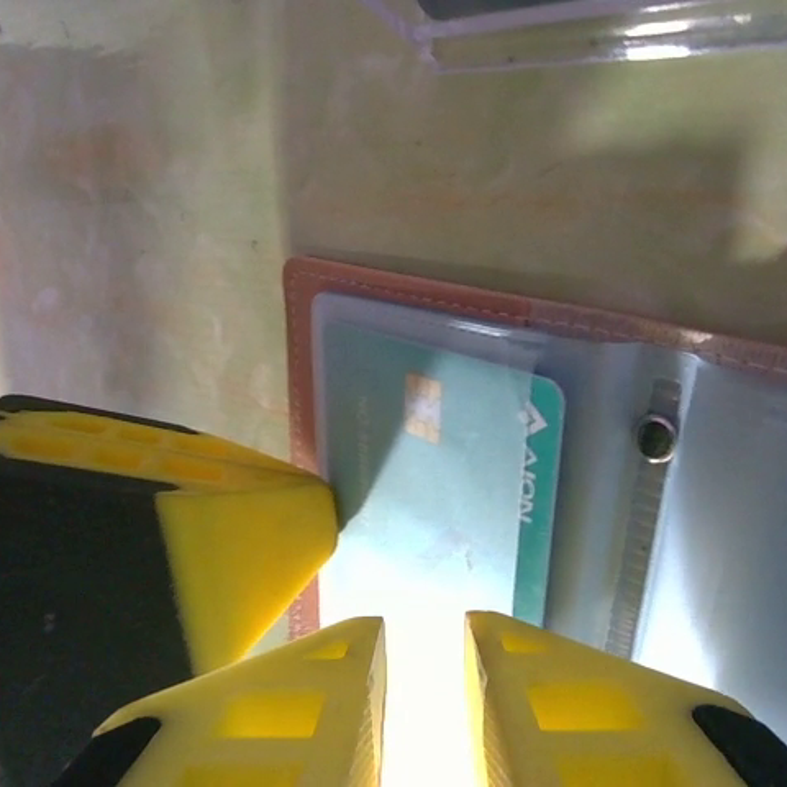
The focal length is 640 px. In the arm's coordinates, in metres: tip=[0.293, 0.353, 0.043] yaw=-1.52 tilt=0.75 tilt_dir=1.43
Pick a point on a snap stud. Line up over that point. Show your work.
Snap stud: at (656, 436)
Spot straight below the gripper: (521, 570)
Error right in the image: about 0.020 m
Error up in the image: about 0.029 m
Image right, in the arm's axes = (cos(yaw), sin(yaw)) = (cos(-1.52), sin(-1.52)) = (0.051, -0.999)
Image up, in the arm's axes = (-sin(yaw), cos(yaw)) = (0.999, 0.051)
Move = error right * image right + error up * image up = 0.020 * (0.051, -0.999) + 0.029 * (0.999, 0.051) = (0.030, -0.019) m
New position = tip + move = (0.293, 0.353) + (0.030, -0.019) = (0.323, 0.334) m
Distance to move = sqrt(0.030^2 + (-0.019)^2) = 0.036 m
Lined up before moving (within 0.02 m)? 0.036 >= 0.02, so no
